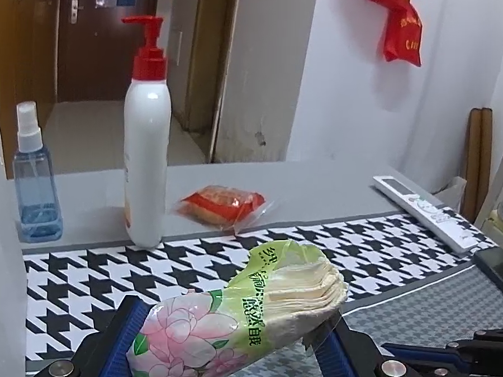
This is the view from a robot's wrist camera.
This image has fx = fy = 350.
If this photo were flipped left-to-right, would the soft tissue pack be to the right or left of the blue spray bottle located at column 35, row 186?
A: left
B: right
A: left
As the camera sees it, on which side, right or left, is the red snack packet located at column 224, row 206 free to be touched without a sideways swipe also catching the blue spray bottle located at column 35, row 186?
A: left
B: right
B: right
To drag the houndstooth cloth located at column 392, row 259 away from the centre of the photo, which way should it be pulled, right or left?
A: left
B: right
B: right
Which wording, farther from or closer to, turns 'the soft tissue pack is ___ the lens than the blue spray bottle located at column 35, row 186' into an incorrect statement?
A: farther from
B: closer to
A: farther from
Which border of the image, left or right, is farther from the houndstooth cloth located at column 392, row 259?
A: right
B: left
B: left
